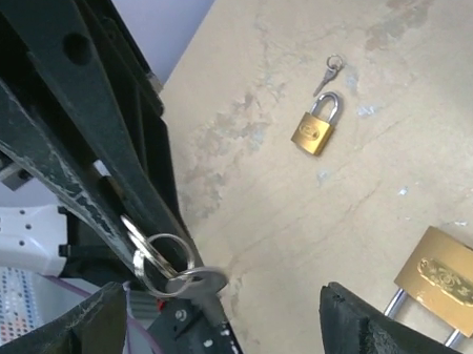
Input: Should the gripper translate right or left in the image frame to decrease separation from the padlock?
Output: right
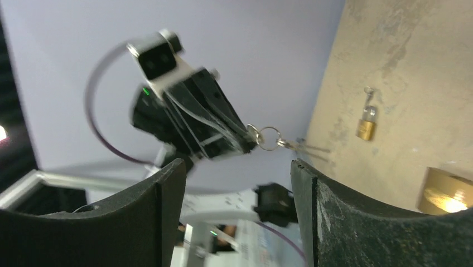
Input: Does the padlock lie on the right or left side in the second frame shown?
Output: right
